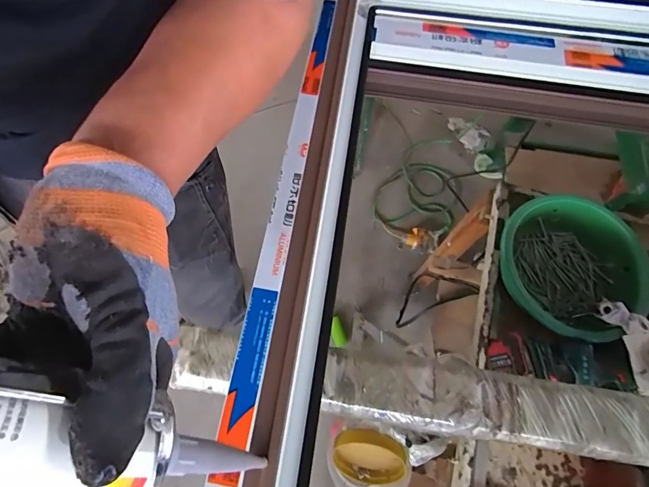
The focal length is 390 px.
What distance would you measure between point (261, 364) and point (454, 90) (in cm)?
41.6

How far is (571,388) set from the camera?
15.71 inches

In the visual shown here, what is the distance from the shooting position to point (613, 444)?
1.239ft

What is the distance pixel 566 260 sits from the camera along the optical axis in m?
0.70

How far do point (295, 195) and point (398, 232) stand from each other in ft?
3.39

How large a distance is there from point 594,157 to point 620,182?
12.8cm

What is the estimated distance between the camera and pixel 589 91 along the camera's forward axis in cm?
50.7

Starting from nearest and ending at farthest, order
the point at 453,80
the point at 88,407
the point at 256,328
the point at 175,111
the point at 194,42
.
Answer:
the point at 88,407, the point at 175,111, the point at 194,42, the point at 256,328, the point at 453,80

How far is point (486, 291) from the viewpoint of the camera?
654 millimetres

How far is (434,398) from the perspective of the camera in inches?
15.12

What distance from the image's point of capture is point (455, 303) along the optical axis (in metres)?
1.02

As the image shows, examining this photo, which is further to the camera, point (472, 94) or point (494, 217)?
point (494, 217)

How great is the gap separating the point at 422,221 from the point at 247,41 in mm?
1204

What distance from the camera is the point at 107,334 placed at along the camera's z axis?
14.7 centimetres

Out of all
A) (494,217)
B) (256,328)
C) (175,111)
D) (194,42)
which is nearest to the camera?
(175,111)

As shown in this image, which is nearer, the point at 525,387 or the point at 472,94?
the point at 525,387

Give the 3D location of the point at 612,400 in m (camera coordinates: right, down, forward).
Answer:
(0.275, 0.151, 0.395)

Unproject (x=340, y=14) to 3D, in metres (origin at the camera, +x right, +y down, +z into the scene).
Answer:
(0.015, -0.230, 0.395)

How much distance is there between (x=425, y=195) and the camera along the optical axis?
1451mm

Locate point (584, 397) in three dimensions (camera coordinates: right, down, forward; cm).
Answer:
(25.1, 14.9, 39.6)

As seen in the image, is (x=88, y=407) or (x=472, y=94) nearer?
(x=88, y=407)

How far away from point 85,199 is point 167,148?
0.167 feet

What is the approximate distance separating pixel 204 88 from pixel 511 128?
128.0 centimetres
